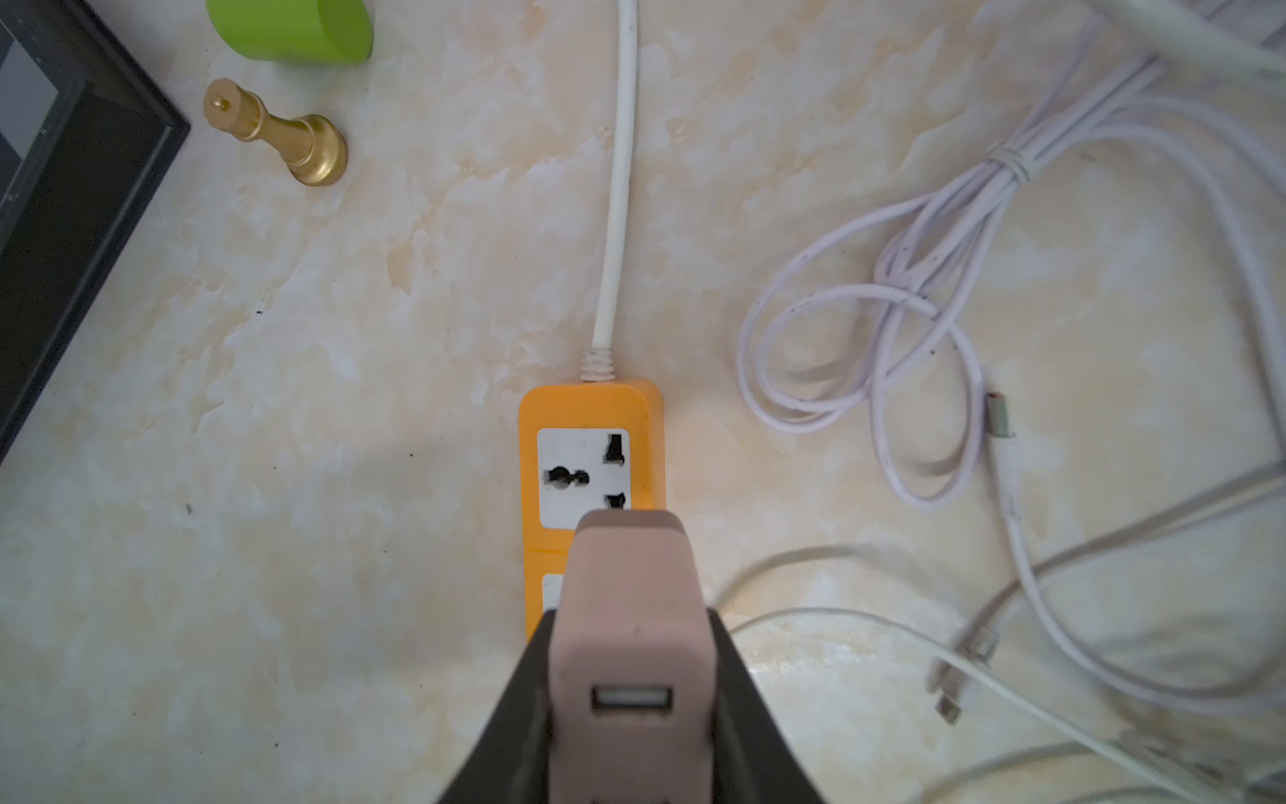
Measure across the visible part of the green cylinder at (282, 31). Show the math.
Physical span ≈ 6.3 cm
Opposite edges: (218, 31), (372, 31)
Span in the image = 372 - 218 = 154 px
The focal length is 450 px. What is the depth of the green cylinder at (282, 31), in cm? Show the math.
Distance from the camera = focal length · physical span / span in the image = 450 · 6.3 / 154 = 18.4 cm
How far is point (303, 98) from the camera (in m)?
0.212
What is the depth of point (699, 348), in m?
0.177
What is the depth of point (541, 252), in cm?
19.0
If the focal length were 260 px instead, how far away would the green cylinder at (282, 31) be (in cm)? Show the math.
Distance from the camera = focal length · physical span / span in the image = 260 · 6.3 / 154 = 10.6 cm
